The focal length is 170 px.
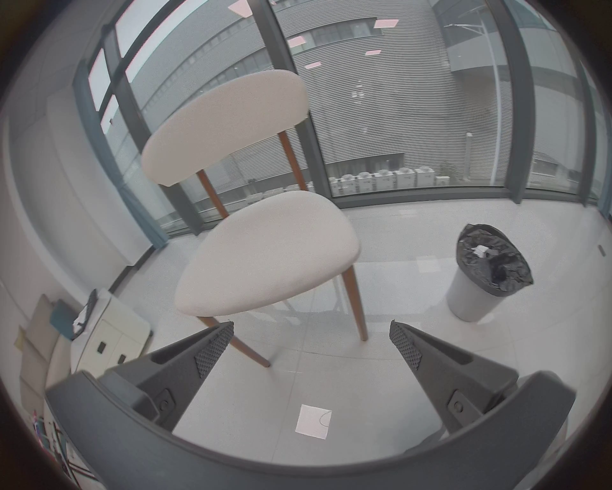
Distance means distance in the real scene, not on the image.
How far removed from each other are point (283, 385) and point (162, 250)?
206.4 centimetres

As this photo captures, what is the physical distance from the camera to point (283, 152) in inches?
38.44

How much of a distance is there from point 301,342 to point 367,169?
1039 mm

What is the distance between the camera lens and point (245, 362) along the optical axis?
549 mm

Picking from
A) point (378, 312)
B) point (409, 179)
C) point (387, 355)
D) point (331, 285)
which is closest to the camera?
point (387, 355)

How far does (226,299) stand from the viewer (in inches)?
9.42

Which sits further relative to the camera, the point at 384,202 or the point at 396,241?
the point at 384,202

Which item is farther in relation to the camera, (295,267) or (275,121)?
(275,121)

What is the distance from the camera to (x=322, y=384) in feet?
1.430

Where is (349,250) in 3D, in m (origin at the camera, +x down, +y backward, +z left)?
(0.008, -0.245, -0.064)

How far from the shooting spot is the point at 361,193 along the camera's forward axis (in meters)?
1.101

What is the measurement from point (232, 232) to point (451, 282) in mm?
804

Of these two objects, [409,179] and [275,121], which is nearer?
[275,121]

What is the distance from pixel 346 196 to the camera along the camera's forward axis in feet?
3.705

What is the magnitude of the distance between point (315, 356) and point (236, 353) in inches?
13.18

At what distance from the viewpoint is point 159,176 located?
0.338 m

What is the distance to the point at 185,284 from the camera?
0.295m

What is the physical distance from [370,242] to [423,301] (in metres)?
0.395

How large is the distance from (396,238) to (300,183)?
1.875 feet

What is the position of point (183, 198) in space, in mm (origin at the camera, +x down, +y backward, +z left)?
(-451, -1340, 1187)

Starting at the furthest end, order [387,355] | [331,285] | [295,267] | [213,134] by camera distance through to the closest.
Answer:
[331,285], [387,355], [213,134], [295,267]

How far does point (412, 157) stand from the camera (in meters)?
0.860

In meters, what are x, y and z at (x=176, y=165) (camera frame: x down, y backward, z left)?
(-0.212, -0.343, 0.345)
